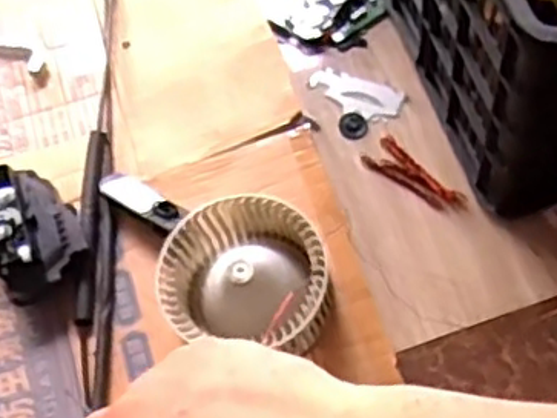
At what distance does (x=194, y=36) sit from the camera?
94.5cm

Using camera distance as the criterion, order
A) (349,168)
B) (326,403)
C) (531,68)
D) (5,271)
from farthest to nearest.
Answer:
(349,168), (5,271), (531,68), (326,403)

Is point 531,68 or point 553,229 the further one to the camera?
point 553,229

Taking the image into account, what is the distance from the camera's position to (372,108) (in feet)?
3.012

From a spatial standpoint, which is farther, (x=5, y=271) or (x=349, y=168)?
(x=349, y=168)

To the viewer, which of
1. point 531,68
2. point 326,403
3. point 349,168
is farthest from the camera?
point 349,168

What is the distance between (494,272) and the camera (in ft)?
2.691

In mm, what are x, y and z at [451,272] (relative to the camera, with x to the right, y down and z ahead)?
(167, 61, 829)

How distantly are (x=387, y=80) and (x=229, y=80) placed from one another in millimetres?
166

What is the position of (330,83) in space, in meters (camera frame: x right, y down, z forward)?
(0.056, -0.132, 0.937)

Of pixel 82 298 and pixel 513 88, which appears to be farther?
pixel 82 298

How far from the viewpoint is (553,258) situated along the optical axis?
0.823 metres

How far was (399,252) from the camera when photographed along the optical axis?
844 millimetres

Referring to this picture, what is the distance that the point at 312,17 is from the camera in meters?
0.958

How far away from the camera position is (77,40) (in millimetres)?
975

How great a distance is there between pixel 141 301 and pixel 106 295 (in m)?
0.033

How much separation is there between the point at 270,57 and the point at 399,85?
0.456 feet

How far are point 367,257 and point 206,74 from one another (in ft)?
0.838

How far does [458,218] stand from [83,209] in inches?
14.12

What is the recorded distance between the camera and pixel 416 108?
35.85 inches

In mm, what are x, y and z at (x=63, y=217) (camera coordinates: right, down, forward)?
(-193, 9, 827)

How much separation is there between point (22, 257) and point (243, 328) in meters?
0.206

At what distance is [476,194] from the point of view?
33.42 inches
